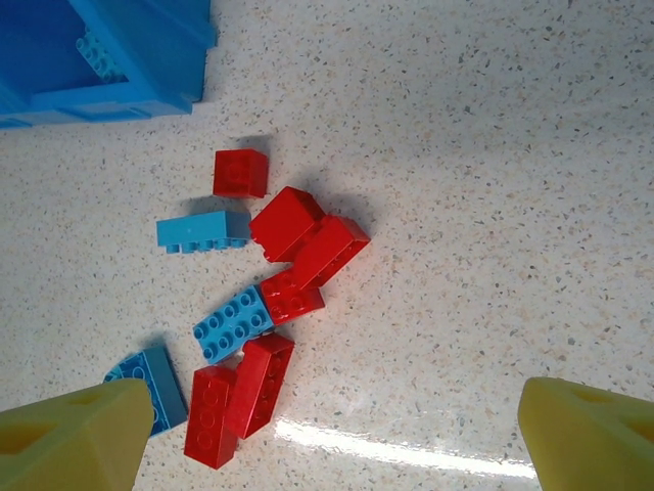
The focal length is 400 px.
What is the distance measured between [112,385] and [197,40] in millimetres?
290

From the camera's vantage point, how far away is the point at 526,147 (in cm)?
22.6

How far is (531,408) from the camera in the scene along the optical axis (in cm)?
8.8

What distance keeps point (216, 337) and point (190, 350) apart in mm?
49

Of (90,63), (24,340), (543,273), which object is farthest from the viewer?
(24,340)

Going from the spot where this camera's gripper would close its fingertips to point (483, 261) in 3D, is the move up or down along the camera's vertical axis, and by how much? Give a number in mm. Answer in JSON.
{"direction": "up", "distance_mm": 28}

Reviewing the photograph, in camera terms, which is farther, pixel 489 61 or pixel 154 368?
pixel 154 368

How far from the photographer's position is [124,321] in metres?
0.350

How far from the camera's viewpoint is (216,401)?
0.925ft

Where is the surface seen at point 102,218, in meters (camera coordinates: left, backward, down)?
(0.207, -0.364, -0.029)

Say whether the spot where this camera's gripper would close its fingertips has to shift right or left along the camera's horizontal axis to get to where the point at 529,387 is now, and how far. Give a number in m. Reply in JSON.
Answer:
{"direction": "right", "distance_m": 0.044}

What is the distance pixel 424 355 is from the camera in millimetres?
246

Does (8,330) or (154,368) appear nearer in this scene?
(154,368)

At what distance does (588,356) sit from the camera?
211 mm

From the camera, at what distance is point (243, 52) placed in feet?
1.002

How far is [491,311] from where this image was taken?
23.1 centimetres

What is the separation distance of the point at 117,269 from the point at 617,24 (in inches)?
15.59

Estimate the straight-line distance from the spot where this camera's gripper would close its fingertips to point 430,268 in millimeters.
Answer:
166

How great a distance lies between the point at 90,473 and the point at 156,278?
284 millimetres

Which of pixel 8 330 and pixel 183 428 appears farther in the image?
pixel 8 330

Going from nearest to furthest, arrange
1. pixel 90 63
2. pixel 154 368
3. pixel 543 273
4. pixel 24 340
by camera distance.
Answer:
1. pixel 543 273
2. pixel 154 368
3. pixel 90 63
4. pixel 24 340

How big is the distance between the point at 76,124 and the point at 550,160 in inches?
16.05

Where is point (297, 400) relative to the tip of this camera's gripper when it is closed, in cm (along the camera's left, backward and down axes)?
(2.3, -18.7, 7.1)

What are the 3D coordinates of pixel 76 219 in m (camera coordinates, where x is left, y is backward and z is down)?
(0.241, -0.379, -0.029)

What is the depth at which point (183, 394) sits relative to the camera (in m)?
0.322

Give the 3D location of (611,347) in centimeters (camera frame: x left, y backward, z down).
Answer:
(-14.8, -20.7, 5.1)

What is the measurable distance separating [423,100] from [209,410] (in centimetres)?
25.6
